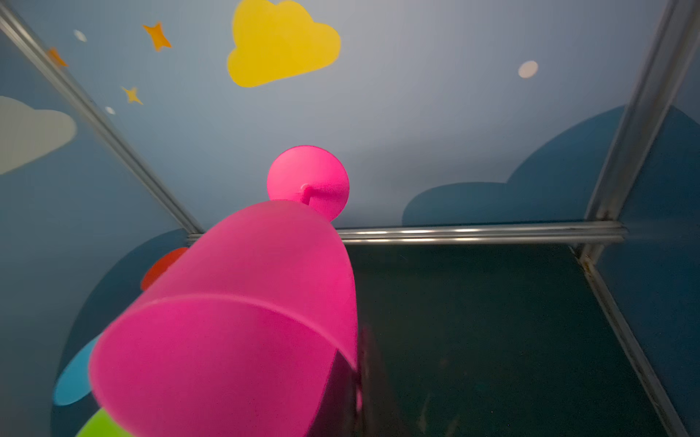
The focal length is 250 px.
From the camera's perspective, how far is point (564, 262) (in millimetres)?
551

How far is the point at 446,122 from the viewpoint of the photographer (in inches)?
19.21

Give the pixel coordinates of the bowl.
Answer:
[246,302]

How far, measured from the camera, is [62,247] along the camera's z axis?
2.051 ft

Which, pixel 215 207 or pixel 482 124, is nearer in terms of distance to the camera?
pixel 482 124

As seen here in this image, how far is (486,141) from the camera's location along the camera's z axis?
1.624 feet

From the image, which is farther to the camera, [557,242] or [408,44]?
[557,242]

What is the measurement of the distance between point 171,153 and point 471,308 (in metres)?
0.89

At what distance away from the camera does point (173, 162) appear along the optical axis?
746 mm

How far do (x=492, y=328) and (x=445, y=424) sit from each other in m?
0.19

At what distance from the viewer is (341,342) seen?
0.234 feet

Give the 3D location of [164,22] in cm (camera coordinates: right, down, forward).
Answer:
(-37.8, -33.4, 49.2)

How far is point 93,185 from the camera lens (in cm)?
68.7

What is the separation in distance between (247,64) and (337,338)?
0.57m

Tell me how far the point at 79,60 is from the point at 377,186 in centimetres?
78.2

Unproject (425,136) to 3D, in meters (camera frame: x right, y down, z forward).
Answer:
(0.153, -0.125, 0.515)

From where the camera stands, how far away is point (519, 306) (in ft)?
1.69

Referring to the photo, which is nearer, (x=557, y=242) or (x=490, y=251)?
(x=557, y=242)
